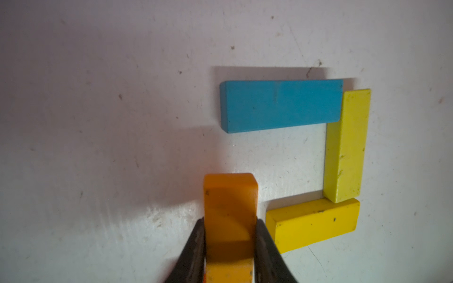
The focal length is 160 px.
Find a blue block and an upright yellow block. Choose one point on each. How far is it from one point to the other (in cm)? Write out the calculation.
Blue block: pixel (282, 105), depth ≈ 10.0 cm
Upright yellow block: pixel (347, 146), depth ≈ 12.5 cm
Difference in the image plane ≈ 6.5 cm
Depth difference = 12.5 − 10.0 = 2.5 cm
Total distance = √(difference in the image plane² + depth difference²) = √(6.5² + 2.5²) = 7.0 cm
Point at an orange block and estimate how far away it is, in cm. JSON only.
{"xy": [230, 193], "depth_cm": 7.9}
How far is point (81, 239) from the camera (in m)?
0.095
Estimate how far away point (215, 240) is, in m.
0.084
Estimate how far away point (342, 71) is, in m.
0.125
